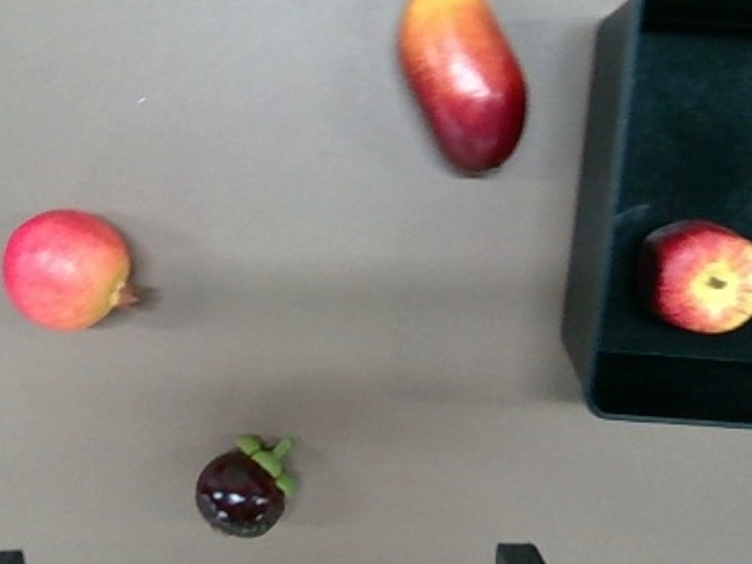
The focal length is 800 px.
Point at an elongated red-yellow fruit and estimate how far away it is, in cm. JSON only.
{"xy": [457, 56], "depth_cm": 45.8}
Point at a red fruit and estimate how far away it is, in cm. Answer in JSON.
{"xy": [66, 267], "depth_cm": 48.5}
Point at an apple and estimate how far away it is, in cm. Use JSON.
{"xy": [699, 267], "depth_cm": 46.7}
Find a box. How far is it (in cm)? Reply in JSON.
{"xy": [740, 91], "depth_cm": 50.7}
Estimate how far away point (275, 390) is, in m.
0.56
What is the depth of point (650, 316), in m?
0.54
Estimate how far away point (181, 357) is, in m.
0.56
